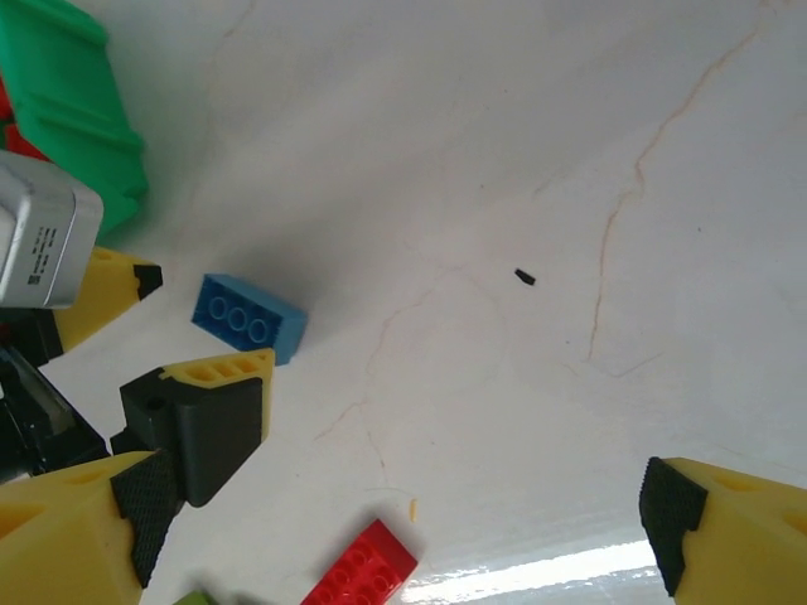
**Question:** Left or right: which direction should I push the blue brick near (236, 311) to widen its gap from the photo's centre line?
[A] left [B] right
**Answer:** A

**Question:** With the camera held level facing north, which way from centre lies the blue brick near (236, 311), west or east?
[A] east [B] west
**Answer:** B

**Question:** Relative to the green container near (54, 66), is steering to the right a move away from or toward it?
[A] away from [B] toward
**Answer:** A

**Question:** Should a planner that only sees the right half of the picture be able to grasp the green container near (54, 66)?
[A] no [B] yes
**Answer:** A

